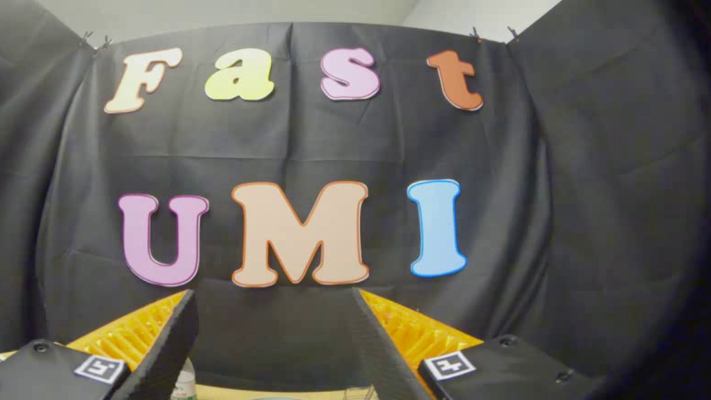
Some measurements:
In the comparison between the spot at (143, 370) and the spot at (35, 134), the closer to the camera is the spot at (143, 370).
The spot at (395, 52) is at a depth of 32.6 inches.
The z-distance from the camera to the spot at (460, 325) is 26.7 inches.
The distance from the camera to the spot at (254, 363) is 25.0 inches.
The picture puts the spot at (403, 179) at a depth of 29.0 inches.
